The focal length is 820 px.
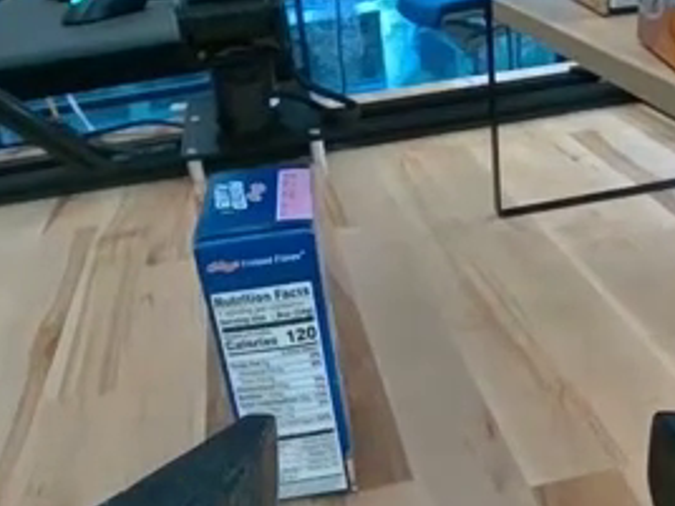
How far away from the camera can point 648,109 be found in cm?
74.9

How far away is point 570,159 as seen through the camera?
0.652m

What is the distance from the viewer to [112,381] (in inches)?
17.47

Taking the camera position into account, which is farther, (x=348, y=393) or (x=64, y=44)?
(x=64, y=44)

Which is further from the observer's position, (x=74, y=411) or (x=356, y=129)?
(x=356, y=129)

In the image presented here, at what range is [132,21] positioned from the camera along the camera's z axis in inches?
45.94

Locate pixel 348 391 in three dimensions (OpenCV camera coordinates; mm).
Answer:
(6, 69, 404)

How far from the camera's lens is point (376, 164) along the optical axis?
2.314 ft

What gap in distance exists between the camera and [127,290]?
21.33 inches

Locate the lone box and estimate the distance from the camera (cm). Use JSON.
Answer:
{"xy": [268, 326], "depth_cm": 29.8}

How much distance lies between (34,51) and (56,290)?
0.600 m

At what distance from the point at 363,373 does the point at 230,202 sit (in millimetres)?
142

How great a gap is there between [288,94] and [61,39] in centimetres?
49.7

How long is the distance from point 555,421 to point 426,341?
9.7cm

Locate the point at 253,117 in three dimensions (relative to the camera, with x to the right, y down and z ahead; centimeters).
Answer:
(-7.2, -11.9, 73.4)

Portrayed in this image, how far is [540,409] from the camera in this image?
1.212 feet

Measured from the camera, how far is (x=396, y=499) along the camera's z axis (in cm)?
32.8

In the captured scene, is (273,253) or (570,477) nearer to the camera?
(273,253)
